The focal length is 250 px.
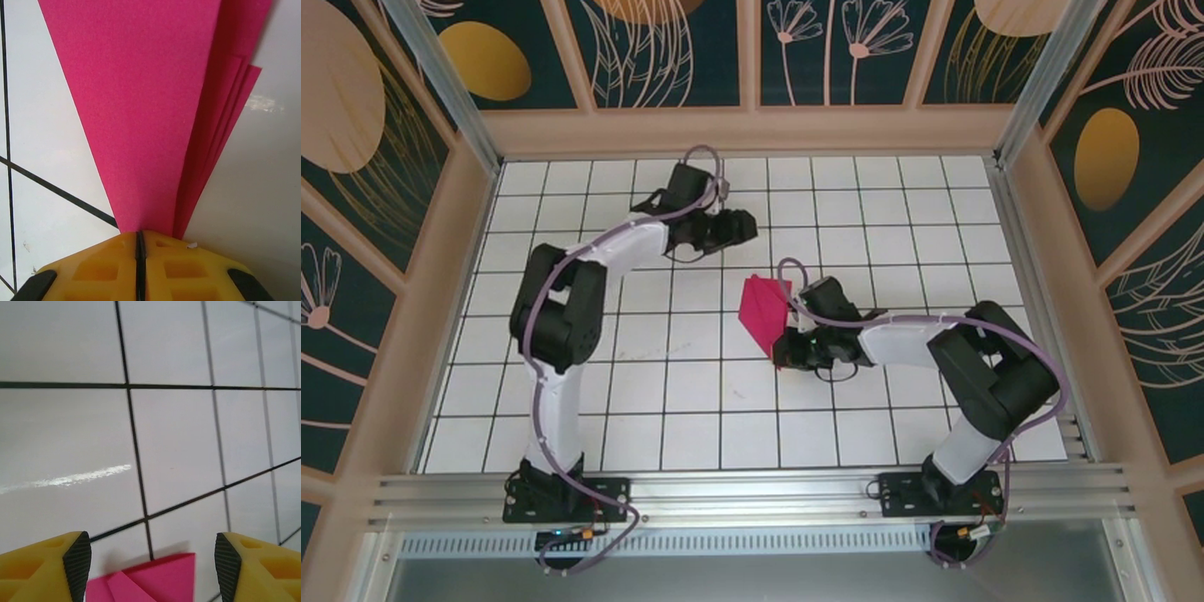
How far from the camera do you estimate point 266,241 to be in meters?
0.069

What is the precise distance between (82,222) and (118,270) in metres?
0.054

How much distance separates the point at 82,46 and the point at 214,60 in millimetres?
49

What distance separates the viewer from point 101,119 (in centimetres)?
8.9

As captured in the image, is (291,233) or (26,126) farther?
(26,126)

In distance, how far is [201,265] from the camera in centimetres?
6.8

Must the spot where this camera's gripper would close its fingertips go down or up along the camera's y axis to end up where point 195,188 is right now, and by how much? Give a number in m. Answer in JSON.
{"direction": "up", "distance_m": 0.024}

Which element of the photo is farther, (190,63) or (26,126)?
(26,126)

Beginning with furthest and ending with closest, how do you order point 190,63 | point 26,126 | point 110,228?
point 26,126 > point 110,228 > point 190,63

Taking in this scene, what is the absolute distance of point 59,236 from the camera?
0.126 m

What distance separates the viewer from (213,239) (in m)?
0.078

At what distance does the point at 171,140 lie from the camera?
0.074 meters

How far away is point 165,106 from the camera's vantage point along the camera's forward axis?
0.072 m

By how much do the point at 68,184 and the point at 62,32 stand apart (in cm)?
6.5

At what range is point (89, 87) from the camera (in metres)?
0.089

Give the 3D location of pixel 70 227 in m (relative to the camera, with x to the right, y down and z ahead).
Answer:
(-0.039, 0.038, 0.119)

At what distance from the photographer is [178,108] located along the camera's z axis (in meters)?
0.070

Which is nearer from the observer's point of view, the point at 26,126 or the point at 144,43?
the point at 144,43

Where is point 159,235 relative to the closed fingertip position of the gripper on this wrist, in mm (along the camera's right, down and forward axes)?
(6, -7, -9)

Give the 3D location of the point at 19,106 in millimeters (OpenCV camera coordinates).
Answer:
(-69, -23, 126)

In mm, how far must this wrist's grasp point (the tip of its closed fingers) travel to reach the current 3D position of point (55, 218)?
56

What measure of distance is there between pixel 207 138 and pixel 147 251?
3.7cm

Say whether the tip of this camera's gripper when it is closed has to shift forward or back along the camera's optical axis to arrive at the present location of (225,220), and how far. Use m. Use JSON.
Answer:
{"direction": "back", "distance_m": 0.018}

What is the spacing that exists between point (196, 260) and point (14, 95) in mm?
118

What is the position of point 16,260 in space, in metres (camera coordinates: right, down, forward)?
(-0.091, 0.075, 0.161)

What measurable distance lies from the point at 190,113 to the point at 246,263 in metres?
0.047

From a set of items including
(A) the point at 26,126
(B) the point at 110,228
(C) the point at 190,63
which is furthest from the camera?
(A) the point at 26,126
